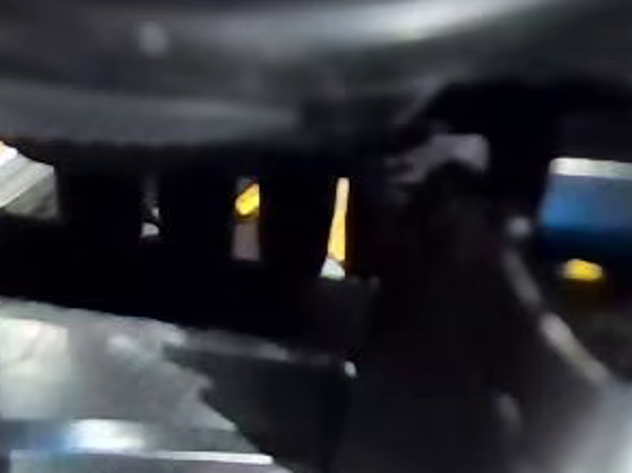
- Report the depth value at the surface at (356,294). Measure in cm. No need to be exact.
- 9 centimetres
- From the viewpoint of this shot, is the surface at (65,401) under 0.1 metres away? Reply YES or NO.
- YES
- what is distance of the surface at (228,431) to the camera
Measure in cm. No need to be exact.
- 8 centimetres
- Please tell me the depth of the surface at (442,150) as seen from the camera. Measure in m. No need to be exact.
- 0.06 metres
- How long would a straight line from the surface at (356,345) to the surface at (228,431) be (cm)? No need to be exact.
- 2 centimetres
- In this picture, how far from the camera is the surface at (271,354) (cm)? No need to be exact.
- 8 centimetres
